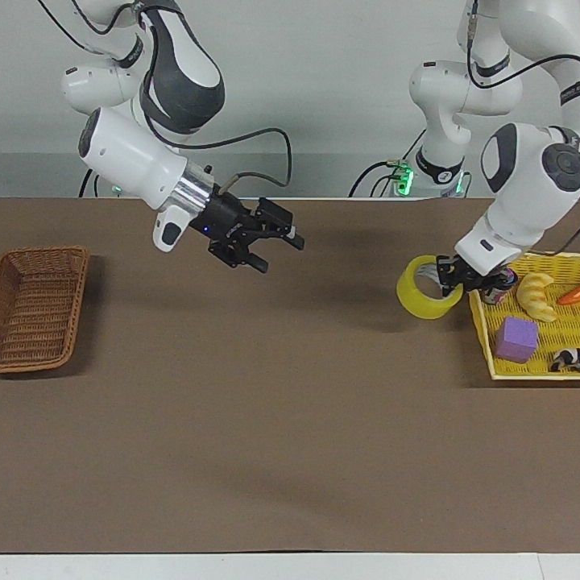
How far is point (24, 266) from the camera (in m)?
1.073
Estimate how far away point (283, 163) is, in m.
1.955
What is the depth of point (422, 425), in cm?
90.3
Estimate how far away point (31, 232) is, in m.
1.170
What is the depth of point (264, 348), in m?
0.994
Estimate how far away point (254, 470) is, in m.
0.851
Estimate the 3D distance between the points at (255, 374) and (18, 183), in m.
1.568
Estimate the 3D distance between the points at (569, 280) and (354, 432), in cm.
60.1
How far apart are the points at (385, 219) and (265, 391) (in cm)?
53.9
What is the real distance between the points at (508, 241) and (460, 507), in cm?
44.4
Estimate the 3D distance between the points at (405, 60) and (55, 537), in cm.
161.2
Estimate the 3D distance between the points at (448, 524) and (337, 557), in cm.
19.1
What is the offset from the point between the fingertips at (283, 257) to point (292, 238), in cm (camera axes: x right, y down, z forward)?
1.4, -2.6, -5.2
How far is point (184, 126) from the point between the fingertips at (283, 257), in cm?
25.6
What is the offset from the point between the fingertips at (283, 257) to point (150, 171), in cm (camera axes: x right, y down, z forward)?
-17.7, -10.3, -15.5
